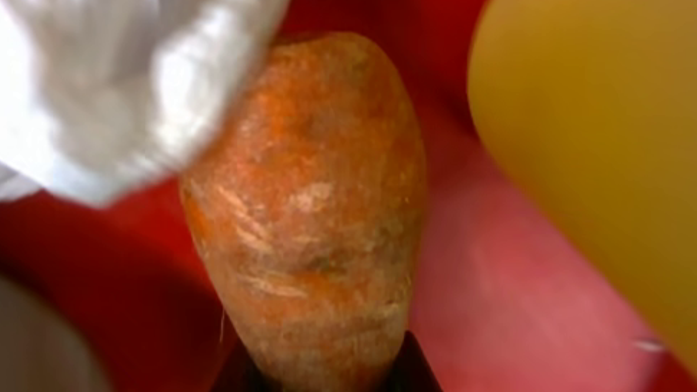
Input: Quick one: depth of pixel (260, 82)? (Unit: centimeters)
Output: 6.3 centimeters
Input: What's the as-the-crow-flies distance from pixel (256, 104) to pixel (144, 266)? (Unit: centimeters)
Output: 6.7 centimeters
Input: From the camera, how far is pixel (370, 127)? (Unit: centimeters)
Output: 6.4 centimeters
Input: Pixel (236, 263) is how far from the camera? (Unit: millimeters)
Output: 66 millimeters
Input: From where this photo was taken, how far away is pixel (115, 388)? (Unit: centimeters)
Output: 12.1 centimeters
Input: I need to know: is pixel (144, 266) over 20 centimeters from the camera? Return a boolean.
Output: false
